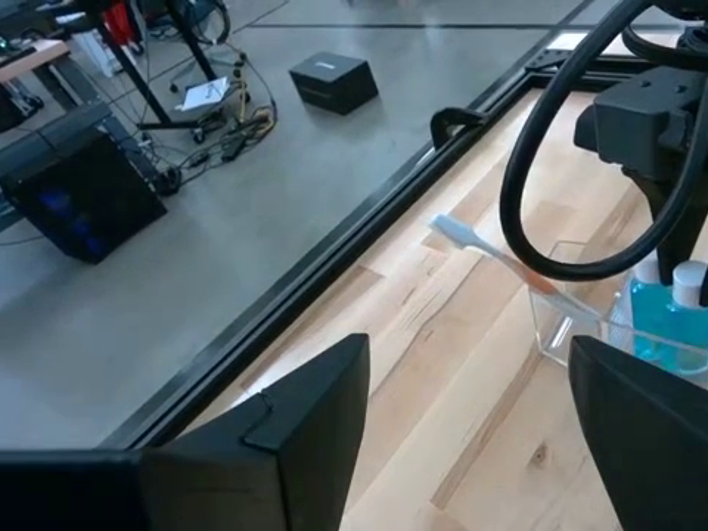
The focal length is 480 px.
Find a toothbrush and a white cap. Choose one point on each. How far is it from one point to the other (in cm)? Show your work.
Toothbrush: at (456, 230), depth ≈ 29.6 cm
White cap: at (692, 270), depth ≈ 28.6 cm
Gap in the image plane ≈ 14.4 cm
Depth gap = 29.6 − 28.6 = 1.0 cm
Distance = √(gap in the image plane² + depth gap²) = √(14.4² + 1.0²) = 14.4 cm
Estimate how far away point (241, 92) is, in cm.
327.6
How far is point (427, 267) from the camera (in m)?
0.50
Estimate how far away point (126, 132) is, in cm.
244.7
